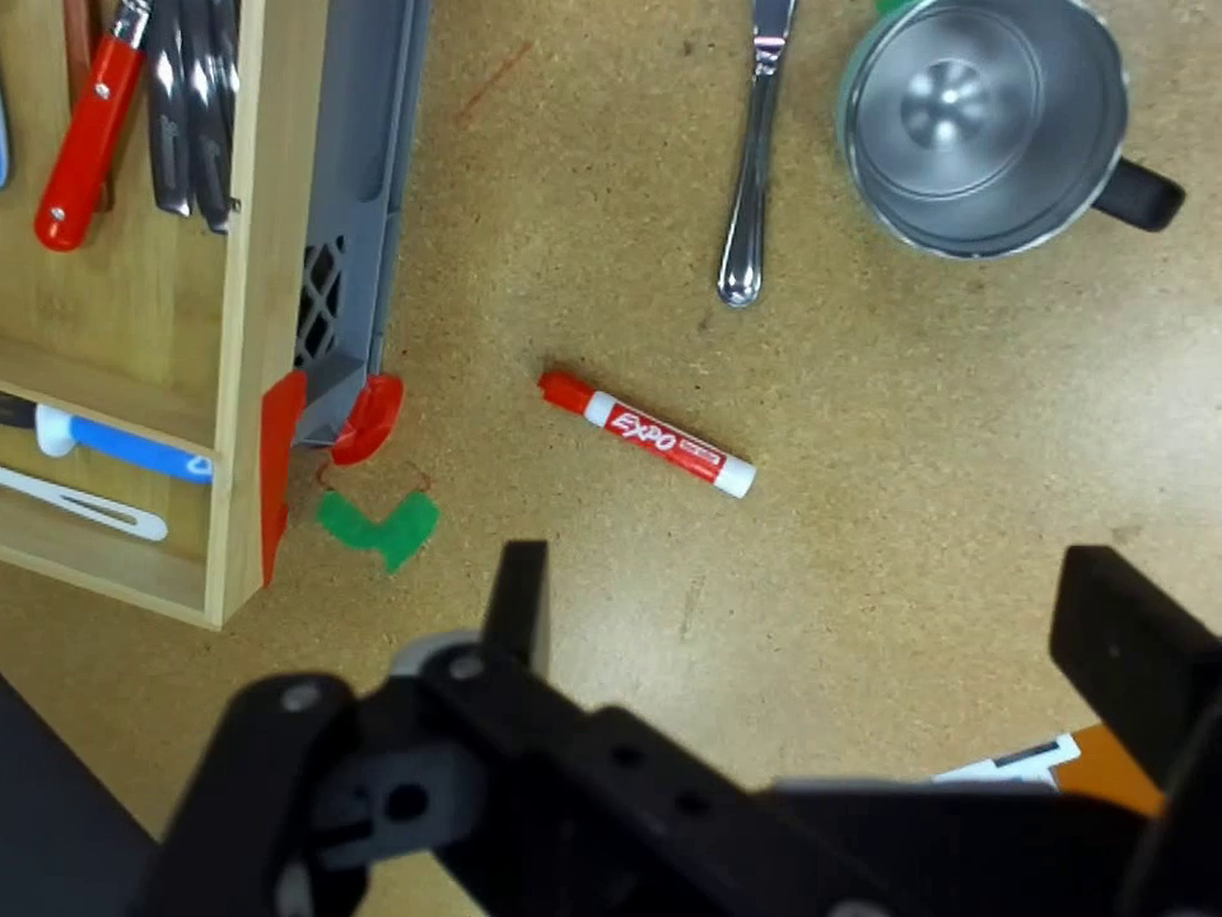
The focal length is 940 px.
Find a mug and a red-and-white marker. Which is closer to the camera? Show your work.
Mug: at (1072, 148), depth: about 33.9 cm
Red-and-white marker: at (652, 433), depth: about 49.5 cm
Compare the depths: 33.9 < 49.5
Closer: mug
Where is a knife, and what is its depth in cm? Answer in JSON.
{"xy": [756, 173], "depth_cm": 43.2}
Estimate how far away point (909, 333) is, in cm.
45.4
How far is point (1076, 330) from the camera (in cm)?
43.9
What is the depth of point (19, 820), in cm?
67.9
